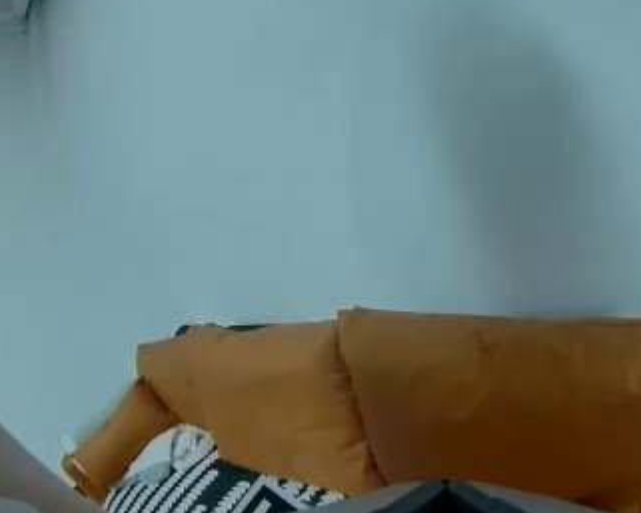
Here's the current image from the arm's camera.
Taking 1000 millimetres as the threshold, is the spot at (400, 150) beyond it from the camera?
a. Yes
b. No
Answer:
b
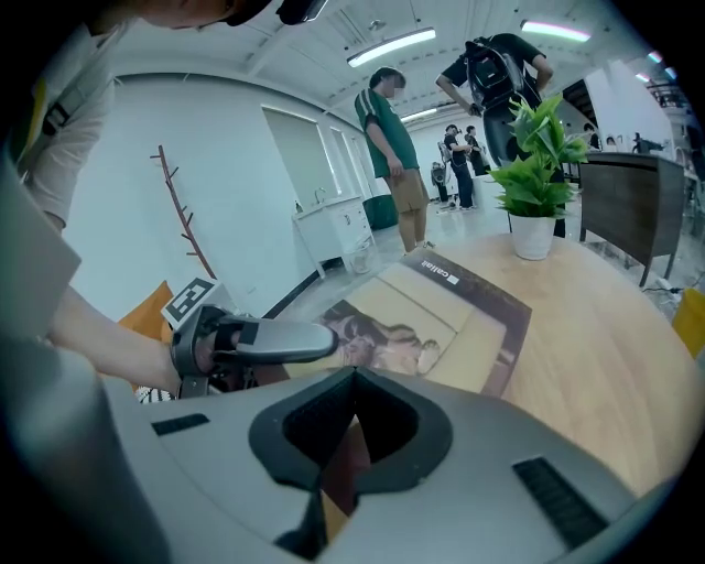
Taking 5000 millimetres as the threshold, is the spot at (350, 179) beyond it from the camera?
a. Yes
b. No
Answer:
b
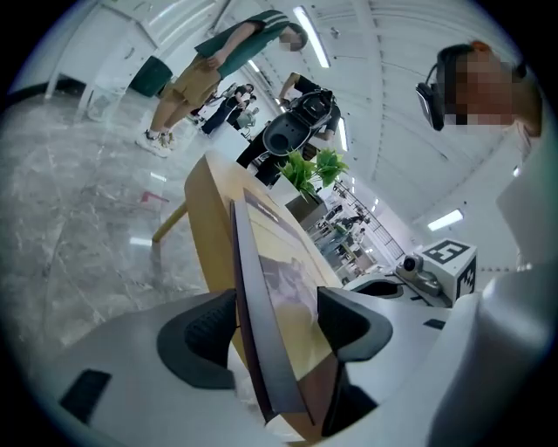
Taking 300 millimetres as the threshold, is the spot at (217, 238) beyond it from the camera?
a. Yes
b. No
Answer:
b
